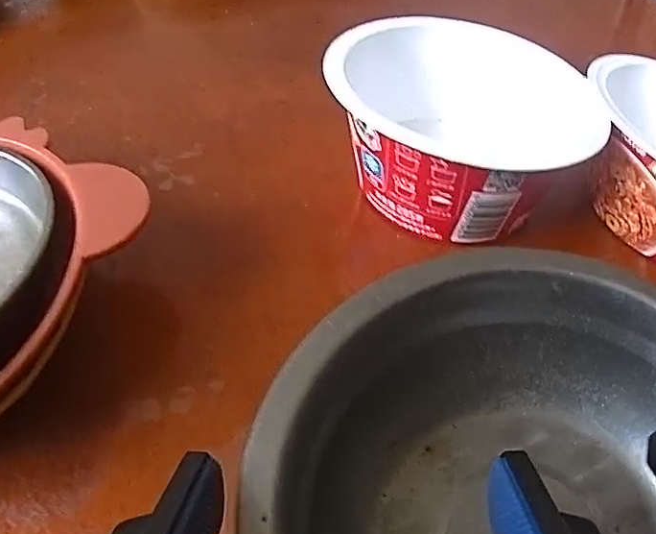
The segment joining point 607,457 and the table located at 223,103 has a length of 0.230 m.
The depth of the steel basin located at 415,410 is 0.153 m.
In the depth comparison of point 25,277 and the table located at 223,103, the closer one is point 25,277.
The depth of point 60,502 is 0.146 m.
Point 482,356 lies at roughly 0.157 m from the camera.
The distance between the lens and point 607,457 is 0.152 m.
